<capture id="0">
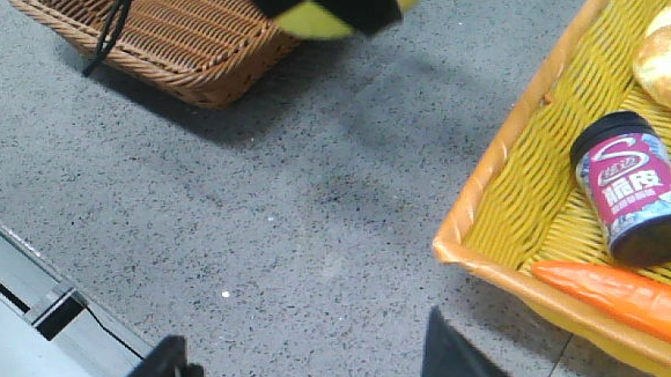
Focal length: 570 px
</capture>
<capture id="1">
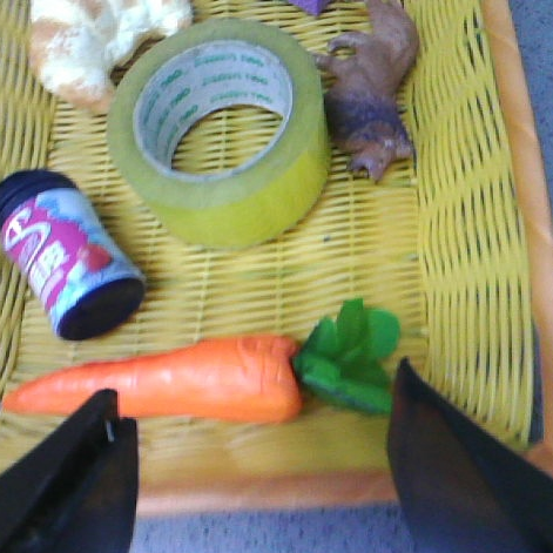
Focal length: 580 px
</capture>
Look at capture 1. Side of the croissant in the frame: left.
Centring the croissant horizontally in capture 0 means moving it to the left.
